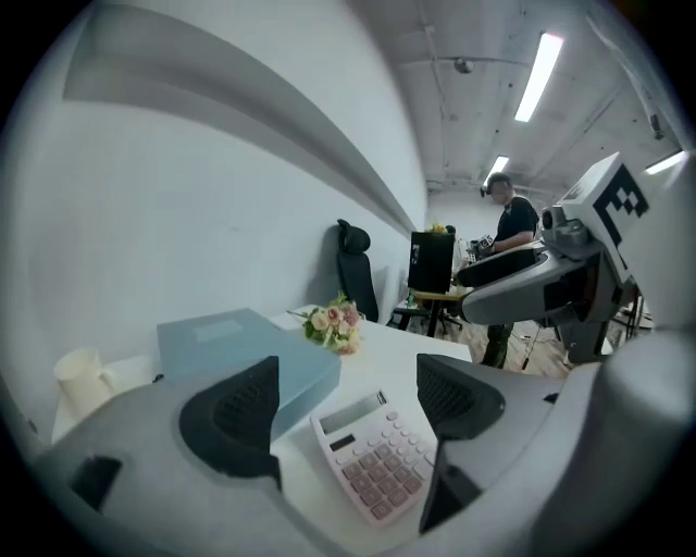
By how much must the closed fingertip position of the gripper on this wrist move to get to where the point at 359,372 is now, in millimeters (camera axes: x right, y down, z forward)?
(16, 146, 198)

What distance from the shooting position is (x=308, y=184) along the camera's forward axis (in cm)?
65.7

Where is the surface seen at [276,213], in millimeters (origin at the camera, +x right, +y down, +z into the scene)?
(-258, -227, 550)

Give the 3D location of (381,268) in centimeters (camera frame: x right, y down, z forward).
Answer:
(35.2, -8.1, 170.5)

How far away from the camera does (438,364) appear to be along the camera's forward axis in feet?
0.21

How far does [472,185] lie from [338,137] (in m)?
5.01

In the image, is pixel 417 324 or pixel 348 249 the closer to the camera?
pixel 348 249

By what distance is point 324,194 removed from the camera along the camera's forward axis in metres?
0.76

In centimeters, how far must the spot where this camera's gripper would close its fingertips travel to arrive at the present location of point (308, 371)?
15.7

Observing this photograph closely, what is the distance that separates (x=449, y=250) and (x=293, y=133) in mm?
1291

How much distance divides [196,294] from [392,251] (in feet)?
6.45

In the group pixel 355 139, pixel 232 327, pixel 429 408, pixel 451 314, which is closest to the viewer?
pixel 429 408

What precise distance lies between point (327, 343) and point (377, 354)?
0.13 meters

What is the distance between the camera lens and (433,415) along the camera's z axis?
2.39 inches

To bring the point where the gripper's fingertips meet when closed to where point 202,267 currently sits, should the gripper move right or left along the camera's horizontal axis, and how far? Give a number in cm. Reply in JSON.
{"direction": "left", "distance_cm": 39.8}

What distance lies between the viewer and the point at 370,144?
76.5cm

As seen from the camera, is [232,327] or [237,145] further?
[237,145]

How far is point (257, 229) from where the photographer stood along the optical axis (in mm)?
493

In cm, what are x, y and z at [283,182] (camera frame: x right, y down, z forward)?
(-24.1, -35.2, 54.3)

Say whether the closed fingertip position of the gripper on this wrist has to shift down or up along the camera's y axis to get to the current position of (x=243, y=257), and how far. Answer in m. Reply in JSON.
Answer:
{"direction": "up", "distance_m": 0.112}

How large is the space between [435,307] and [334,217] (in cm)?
123.5

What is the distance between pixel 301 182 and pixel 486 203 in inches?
213.42

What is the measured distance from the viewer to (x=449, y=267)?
1201 mm

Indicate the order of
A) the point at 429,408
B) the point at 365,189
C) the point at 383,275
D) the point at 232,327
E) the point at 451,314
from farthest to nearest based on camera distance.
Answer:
1. the point at 451,314
2. the point at 383,275
3. the point at 365,189
4. the point at 232,327
5. the point at 429,408

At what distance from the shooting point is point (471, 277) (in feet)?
0.56

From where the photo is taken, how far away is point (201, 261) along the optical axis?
0.35 meters

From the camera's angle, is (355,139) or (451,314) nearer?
(355,139)
